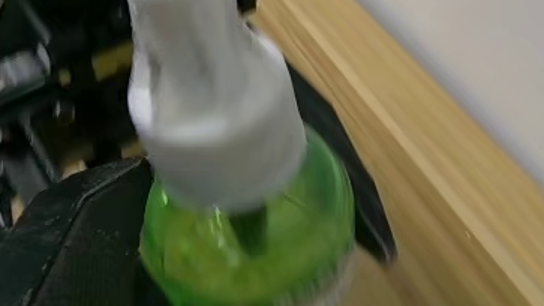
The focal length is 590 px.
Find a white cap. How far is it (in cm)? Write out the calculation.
Pixel: (213, 111)
Edge pixels: (130, 99), (278, 49)
Size in pixels = sqrt((278 - 130)**2 + (99 - 49)**2) = 156 px
True size ~ 2.7 cm
Distance = focal length * true size / size in pixels = 590 * 2.7 / 156 = 10.2 cm
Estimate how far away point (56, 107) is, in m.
0.151
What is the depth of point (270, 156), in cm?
10.5
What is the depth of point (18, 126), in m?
0.154
